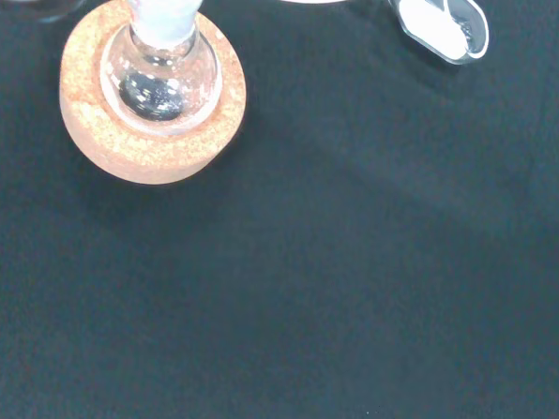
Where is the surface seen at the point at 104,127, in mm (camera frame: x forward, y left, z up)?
(234, 71, 33)

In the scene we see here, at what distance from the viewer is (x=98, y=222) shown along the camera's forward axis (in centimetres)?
25.5

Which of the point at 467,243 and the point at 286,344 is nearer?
the point at 286,344

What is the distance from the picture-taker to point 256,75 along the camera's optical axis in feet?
0.974

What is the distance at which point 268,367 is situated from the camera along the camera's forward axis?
272 mm

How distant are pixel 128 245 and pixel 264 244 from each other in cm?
6.5

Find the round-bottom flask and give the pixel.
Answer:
[160,79]

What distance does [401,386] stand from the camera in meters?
0.297

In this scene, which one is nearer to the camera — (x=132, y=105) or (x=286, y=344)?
(x=132, y=105)

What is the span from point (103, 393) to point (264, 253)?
0.095 m

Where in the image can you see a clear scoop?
(439,22)

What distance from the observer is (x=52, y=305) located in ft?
0.793

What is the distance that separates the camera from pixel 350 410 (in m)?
0.284

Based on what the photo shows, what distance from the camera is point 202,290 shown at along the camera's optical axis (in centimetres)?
26.6

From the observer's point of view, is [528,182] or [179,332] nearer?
[179,332]

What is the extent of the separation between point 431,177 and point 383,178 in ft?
0.107

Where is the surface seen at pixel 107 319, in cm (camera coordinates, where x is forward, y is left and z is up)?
(24.9, 7.4, -4.8)

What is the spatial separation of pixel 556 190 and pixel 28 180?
0.303 metres

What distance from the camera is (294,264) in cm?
28.6
